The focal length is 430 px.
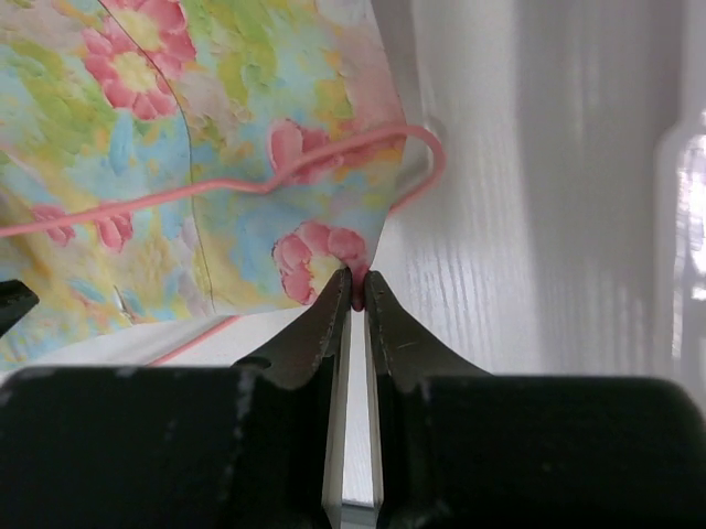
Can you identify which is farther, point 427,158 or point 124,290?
point 124,290

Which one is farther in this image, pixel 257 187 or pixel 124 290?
pixel 124 290

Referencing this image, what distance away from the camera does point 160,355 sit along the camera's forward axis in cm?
27.1

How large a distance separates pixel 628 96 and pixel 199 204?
18.9cm

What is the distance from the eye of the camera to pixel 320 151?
17.6 centimetres

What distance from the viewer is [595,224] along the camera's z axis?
0.551ft

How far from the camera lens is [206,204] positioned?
21.2 cm

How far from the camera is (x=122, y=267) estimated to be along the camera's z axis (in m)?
0.243

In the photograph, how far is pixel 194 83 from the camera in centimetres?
19.0

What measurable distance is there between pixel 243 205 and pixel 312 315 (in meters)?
0.115

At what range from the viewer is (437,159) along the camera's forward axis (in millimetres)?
177

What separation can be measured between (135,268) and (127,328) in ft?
0.170

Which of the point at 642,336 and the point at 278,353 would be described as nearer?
the point at 278,353

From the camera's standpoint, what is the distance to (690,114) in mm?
149

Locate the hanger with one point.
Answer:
(428, 140)

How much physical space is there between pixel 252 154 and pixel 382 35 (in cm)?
7.5

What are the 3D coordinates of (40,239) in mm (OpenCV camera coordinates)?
(-191, -17, 256)

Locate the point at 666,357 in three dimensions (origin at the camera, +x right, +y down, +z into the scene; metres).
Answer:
(0.126, 0.037, 0.174)
